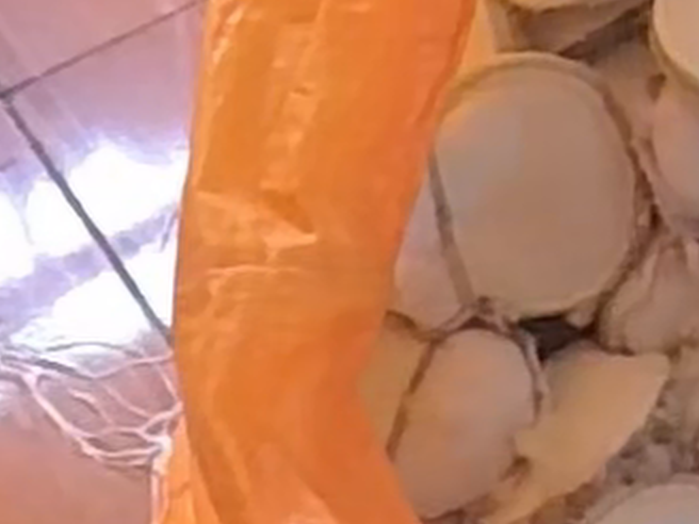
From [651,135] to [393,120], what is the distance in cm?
18.5

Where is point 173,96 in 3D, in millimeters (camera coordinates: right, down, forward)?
(-139, -131, 1165)

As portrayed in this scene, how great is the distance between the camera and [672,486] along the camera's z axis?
0.740m

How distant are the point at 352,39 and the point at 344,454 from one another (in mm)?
181

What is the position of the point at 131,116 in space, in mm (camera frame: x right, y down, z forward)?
(-173, -116, 1169)

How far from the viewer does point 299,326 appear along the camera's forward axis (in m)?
0.607

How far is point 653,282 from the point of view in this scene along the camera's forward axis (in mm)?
809

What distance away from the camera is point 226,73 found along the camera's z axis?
2.010 ft

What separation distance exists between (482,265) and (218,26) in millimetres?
251

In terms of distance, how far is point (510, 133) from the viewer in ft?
2.598

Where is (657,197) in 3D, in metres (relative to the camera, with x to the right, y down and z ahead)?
(0.165, -0.035, 0.787)

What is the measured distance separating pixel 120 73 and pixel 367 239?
0.550m

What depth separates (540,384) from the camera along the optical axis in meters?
0.824

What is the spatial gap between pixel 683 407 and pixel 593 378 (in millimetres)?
57

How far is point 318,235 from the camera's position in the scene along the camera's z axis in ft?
2.000

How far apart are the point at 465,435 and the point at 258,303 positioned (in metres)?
0.244

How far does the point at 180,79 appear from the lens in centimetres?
115.9

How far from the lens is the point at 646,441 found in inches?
29.99
